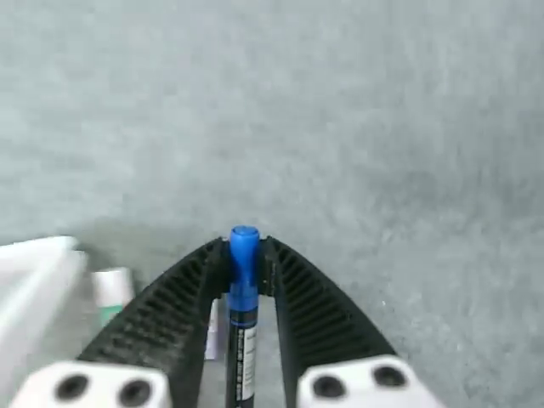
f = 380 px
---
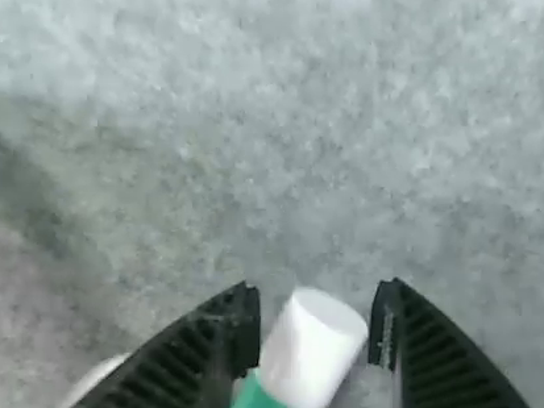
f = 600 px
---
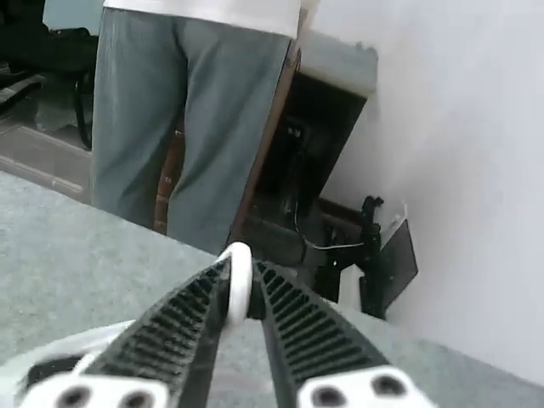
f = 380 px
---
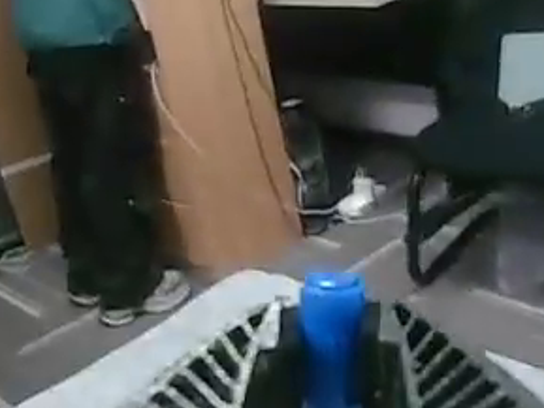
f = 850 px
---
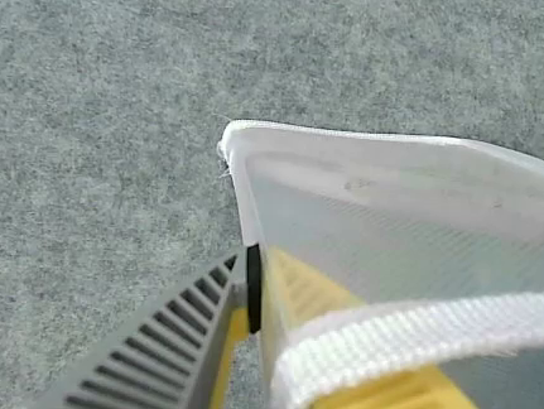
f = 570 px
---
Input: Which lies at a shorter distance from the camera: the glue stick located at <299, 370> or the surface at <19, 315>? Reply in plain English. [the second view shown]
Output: The closer one is the glue stick located at <299, 370>.
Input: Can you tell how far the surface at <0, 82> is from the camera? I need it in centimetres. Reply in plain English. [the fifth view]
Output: The camera is 29.1 centimeters from the surface at <0, 82>.
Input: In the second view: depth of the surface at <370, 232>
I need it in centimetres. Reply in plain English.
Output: That's 14.1 centimeters.
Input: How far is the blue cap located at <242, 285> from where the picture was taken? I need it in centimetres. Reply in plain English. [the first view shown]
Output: Depth: 13.5 centimeters.
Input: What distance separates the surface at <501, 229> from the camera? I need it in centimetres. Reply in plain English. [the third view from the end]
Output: The camera is 91.0 centimeters from the surface at <501, 229>.
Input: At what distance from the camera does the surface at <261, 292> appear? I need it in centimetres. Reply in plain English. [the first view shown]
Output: Depth: 13.6 centimeters.
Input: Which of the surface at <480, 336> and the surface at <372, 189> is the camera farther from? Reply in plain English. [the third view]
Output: I think the surface at <372, 189>.
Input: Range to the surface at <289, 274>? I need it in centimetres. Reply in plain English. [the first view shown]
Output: About 11.6 centimeters.
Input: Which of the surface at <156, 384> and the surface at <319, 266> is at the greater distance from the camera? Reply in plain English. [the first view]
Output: It's the surface at <319, 266>.
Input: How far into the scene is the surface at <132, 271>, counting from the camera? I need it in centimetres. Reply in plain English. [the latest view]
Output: Roughly 28.0 centimeters from the viewpoint.
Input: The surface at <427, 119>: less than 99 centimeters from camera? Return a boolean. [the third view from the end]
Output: false
